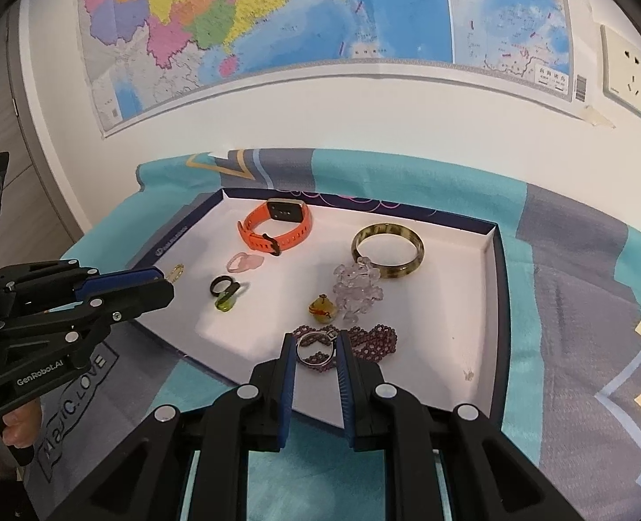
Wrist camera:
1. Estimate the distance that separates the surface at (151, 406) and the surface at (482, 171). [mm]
373 millimeters.
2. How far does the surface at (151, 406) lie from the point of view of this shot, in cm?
14.2 centimeters.
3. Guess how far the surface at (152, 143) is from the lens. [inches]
17.3 inches.
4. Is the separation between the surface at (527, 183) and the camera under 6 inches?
No.
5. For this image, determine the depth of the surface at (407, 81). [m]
0.225 meters.
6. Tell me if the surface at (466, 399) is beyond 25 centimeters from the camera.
No.
